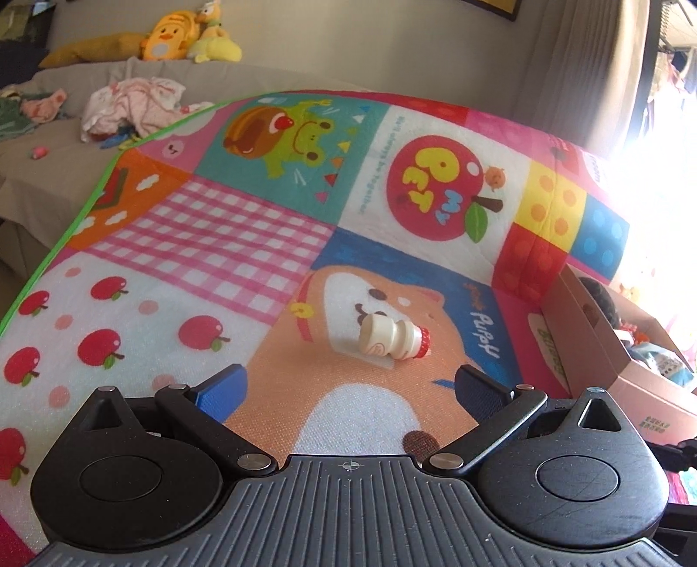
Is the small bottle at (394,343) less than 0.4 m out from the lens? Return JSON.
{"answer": true}
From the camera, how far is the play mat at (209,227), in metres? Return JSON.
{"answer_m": 0.304}
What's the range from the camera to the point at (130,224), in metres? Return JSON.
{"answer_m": 0.276}
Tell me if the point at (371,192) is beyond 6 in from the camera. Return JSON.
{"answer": true}
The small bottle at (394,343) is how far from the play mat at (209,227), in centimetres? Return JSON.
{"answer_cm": 22.0}
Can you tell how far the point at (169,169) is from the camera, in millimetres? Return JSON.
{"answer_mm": 356}
